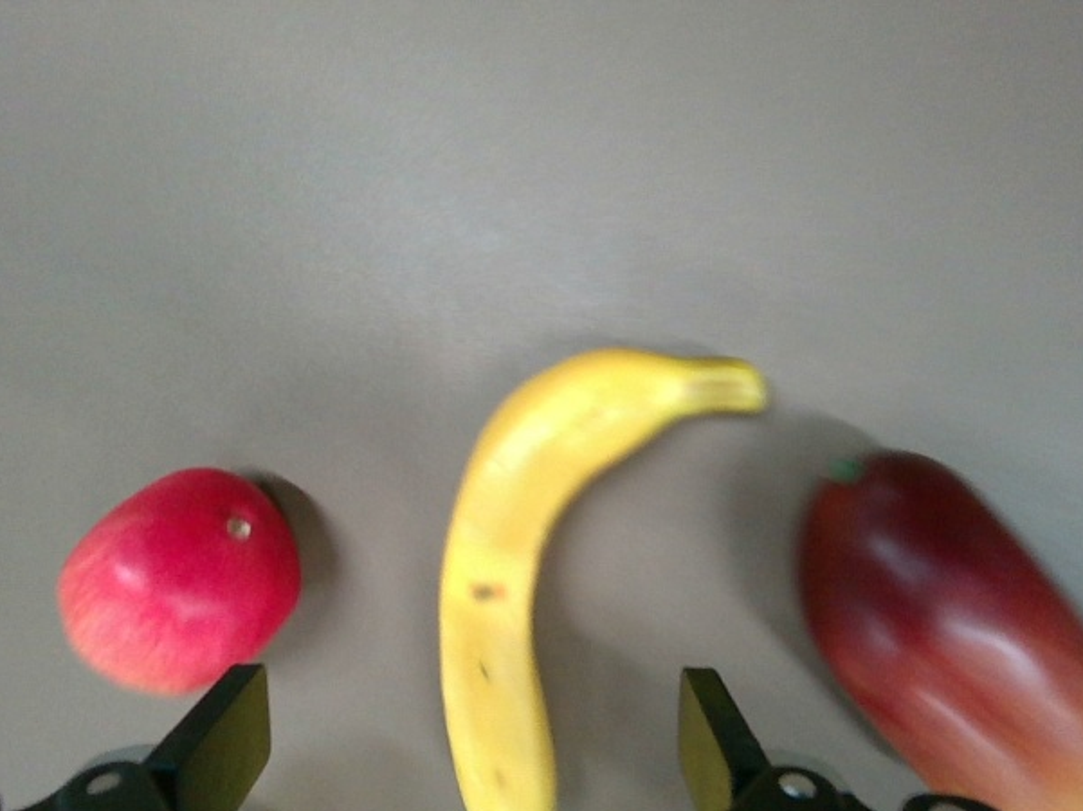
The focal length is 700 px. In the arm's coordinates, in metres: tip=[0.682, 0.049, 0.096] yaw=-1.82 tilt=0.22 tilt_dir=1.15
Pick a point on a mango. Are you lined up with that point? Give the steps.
Mango: at (945, 640)
Going straight down, the gripper lands at: (532, 616)
Gap right in the picture ≈ 0.115 m
Gap up in the picture ≈ 0.007 m, ignoring height (the point only appears below the landing spot because of the viewpoint)
Picture right, in the arm's axes = (cos(yaw), sin(yaw)) = (cos(-1.82), sin(-1.82)) = (-0.247, -0.969)
Picture up, in the arm's axes = (-sin(yaw), cos(yaw)) = (0.969, -0.247)
Move = gap right * picture right + gap up * picture up = 0.115 * (-0.247, -0.969) + 0.007 * (0.969, -0.247) = (-0.022, -0.113) m
Target = tip + move = (0.682, 0.049) + (-0.022, -0.113) = (0.660, -0.064) m
Distance to move = sqrt((-0.022)^2 + (-0.113)^2) = 0.115 m
Lined up (within 0.02 m)? 0.115 >= 0.02, so no
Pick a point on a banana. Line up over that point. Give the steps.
Banana: at (530, 577)
Going straight down, the gripper lands at: (532, 616)
Gap right in the picture ≈ 0.000 m
Gap up in the picture ≈ 0.013 m
Picture right, in the arm's axes = (cos(yaw), sin(yaw)) = (cos(-1.82), sin(-1.82)) = (-0.247, -0.969)
Picture up, in the arm's axes = (-sin(yaw), cos(yaw)) = (0.969, -0.247)
Move = gap right * picture right + gap up * picture up = 0.000 * (-0.247, -0.969) + 0.013 * (0.969, -0.247) = (0.013, -0.003) m
Target = tip + move = (0.682, 0.049) + (0.013, -0.003) = (0.695, 0.046) m
Distance to move = sqrt(0.013^2 + (-0.003)^2) = 0.013 m
Lined up before moving (within 0.02 m)? 0.013 < 0.02, so yes
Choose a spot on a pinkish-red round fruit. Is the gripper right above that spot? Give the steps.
Pinkish-red round fruit: at (179, 577)
Going straight down, the gripper lands at: (532, 616)
Gap right in the picture ≈ -0.111 m
Gap up in the picture ≈ 0.017 m
Picture right, in the arm's axes = (cos(yaw), sin(yaw)) = (cos(-1.82), sin(-1.82)) = (-0.247, -0.969)
Picture up, in the arm's axes = (-sin(yaw), cos(yaw)) = (0.969, -0.247)
Move = gap right * picture right + gap up * picture up = -0.111 * (-0.247, -0.969) + 0.017 * (0.969, -0.247) = (0.044, 0.103) m
Target = tip + move = (0.682, 0.049) + (0.044, 0.103) = (0.726, 0.152) m
Distance to move = sqrt(0.044^2 + 0.103^2) = 0.112 m
Lined up (within 0.02 m)? 0.112 >= 0.02, so no
